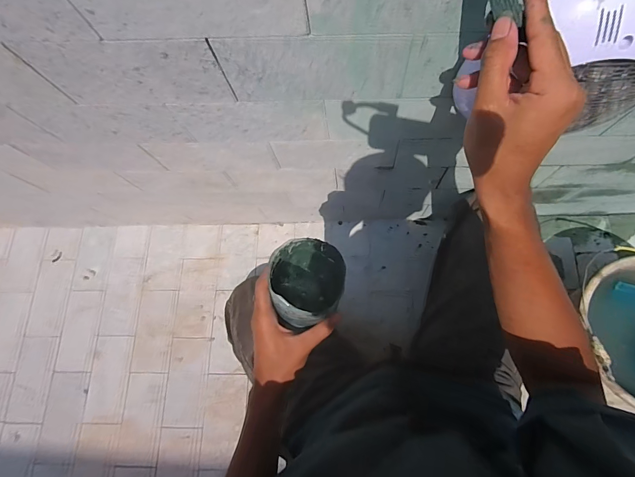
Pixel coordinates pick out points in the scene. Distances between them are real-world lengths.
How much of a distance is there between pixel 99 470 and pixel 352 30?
108.4 cm

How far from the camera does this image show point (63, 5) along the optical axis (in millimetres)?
314

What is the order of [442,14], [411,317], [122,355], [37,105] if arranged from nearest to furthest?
1. [442,14]
2. [37,105]
3. [411,317]
4. [122,355]

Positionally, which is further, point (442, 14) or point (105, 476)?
point (105, 476)

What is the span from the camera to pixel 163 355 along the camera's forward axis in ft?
3.050

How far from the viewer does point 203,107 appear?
1.497 feet

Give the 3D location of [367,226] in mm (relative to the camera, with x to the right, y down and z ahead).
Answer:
(139, -33, 923)

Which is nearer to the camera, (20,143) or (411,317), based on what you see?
(20,143)

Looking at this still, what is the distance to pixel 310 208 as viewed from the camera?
837 millimetres

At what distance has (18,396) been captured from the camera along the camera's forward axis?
3.174 ft

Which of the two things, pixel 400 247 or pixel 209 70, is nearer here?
pixel 209 70

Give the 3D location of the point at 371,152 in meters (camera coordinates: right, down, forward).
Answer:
(0.091, -0.142, 0.562)

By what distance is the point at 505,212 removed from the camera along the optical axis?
0.264 meters

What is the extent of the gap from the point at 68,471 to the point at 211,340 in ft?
1.431

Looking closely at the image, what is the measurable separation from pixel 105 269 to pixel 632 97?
3.812 ft

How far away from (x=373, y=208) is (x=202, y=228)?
47.9 centimetres

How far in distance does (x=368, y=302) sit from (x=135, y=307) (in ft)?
2.023

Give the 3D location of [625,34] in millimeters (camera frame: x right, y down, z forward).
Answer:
(256, -170, 261)

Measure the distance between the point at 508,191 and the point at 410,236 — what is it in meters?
0.657

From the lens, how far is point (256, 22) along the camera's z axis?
31.8cm

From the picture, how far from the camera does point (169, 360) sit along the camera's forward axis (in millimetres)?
926

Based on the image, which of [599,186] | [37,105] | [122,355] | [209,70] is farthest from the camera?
[122,355]

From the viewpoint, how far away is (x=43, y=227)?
110.3cm
